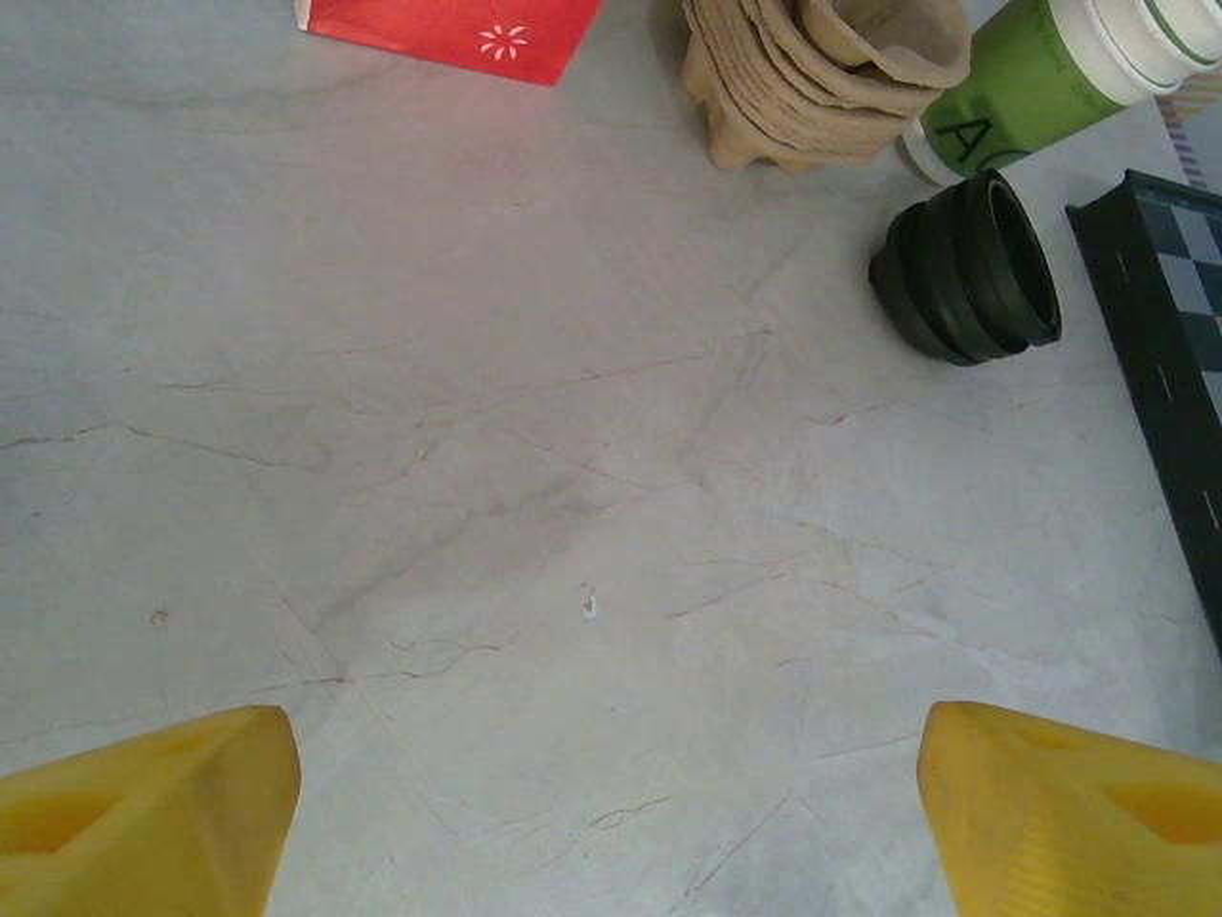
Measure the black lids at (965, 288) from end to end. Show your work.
Physical span: about 8.2 cm
Edge pixels: (928, 201), (996, 357)
Span in pixels = sqrt((996 - 928)^2 + (357 - 201)^2) = 170 px
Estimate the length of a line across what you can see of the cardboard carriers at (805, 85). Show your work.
Physical span: about 12.5 cm
Edge pixels: (684, 85), (957, 85)
Span in pixels = 957 - 684 = 273 px
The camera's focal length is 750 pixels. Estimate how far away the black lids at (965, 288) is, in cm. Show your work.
Depth = focal length * physical span / span in pixels = 750 * 8.2 / 170 = 36.2 cm
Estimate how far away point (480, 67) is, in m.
0.32
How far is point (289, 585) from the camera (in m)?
0.23
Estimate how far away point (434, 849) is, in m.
0.23
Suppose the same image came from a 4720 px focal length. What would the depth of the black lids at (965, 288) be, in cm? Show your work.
Depth = focal length * physical span / span in pixels = 4720 * 8.2 / 170 = 227.7 cm
